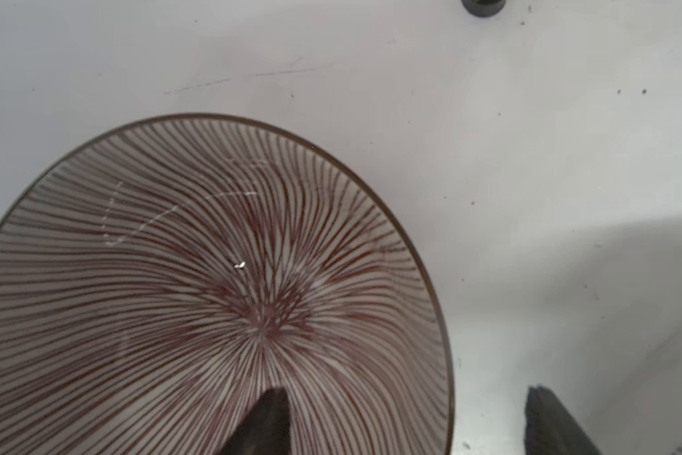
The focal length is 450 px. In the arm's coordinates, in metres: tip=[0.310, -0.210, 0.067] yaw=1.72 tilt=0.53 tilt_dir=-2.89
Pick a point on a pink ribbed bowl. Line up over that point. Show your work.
Pink ribbed bowl: at (194, 313)
Going straight down, the gripper lands at: (408, 389)
Offset right in the image ≈ -0.071 m
Offset up in the image ≈ 0.009 m
Image right, in the arm's axes = (cos(yaw), sin(yaw)) = (cos(1.72), sin(1.72)) = (-0.149, 0.989)
Image up, in the arm's axes = (-sin(yaw), cos(yaw)) = (-0.989, -0.149)
Move = offset right × image right + offset up × image up = -0.071 × (-0.149, 0.989) + 0.009 × (-0.989, -0.149) = (0.002, -0.072) m
New position = tip + move = (0.310, -0.210) + (0.002, -0.072) = (0.312, -0.282) m
Distance to move = √(0.002² + (-0.072)²) = 0.072 m
Already lined up (within 0.02 m)? 0.072 ≥ 0.02, so no
